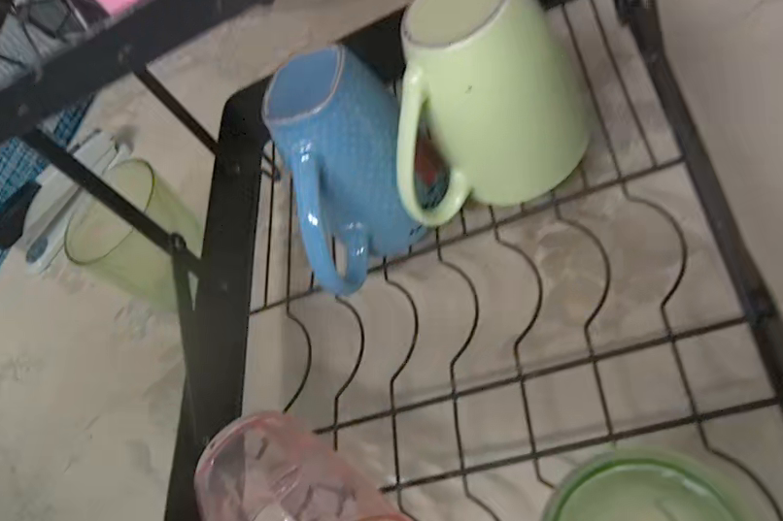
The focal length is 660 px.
> If the wrist camera rolled 180 degrees about its lens axis, on which side of the blue mug at pixel column 330, row 112 would the pale-green mug at pixel column 493, row 83 appear, right or left? Return JSON.
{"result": "left"}
> Is the part of the dish rack at pixel column 576, row 326 lost if only the left half of the frame is kept? Return JSON.
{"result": "yes"}
> Suppose the pale-green mug at pixel column 493, row 83 is to be moved into the blue mug at pixel column 330, row 112's column of the photo. Is the needed shift toward the left? Return JSON.
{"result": "yes"}
